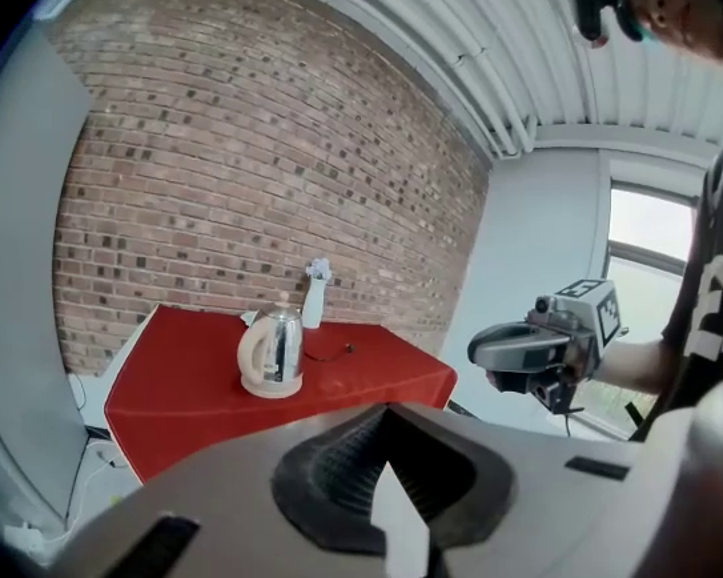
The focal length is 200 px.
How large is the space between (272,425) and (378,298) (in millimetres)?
999

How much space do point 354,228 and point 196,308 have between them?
86.5 cm

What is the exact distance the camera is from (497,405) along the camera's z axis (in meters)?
1.319

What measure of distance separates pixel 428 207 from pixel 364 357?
1139 millimetres

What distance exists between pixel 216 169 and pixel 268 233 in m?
0.354

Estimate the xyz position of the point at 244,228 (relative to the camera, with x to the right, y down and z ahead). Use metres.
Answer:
(-0.509, -0.266, 0.807)

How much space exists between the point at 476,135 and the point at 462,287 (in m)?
1.489

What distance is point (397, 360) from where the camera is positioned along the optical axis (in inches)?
32.62

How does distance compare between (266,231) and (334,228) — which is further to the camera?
(334,228)

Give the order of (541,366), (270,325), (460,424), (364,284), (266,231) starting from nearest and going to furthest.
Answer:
(460,424) → (541,366) → (270,325) → (266,231) → (364,284)

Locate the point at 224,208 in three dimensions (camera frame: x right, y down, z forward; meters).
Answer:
(-0.576, -0.341, 0.743)

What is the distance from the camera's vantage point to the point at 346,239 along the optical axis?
108.4cm

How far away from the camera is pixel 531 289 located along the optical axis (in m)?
1.319

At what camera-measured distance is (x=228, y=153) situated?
68.9cm

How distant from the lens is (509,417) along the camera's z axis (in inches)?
47.52

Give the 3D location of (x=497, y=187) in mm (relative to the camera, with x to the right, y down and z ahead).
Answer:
(1347, -1066, 1667)

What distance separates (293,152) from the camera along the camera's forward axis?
0.829 meters

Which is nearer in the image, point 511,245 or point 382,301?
point 382,301

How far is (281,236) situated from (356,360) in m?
0.645

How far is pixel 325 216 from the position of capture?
992 millimetres

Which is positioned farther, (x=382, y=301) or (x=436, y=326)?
(x=436, y=326)

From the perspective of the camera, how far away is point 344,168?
0.974m

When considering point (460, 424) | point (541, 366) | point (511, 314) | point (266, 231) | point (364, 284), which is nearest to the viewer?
point (460, 424)
